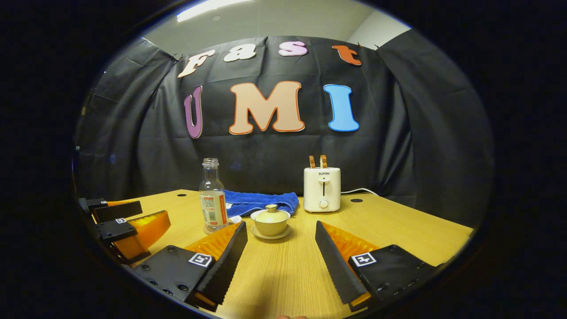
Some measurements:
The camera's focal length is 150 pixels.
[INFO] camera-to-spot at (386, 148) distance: 62 centimetres
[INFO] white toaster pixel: (322, 188)
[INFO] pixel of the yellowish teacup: (270, 221)
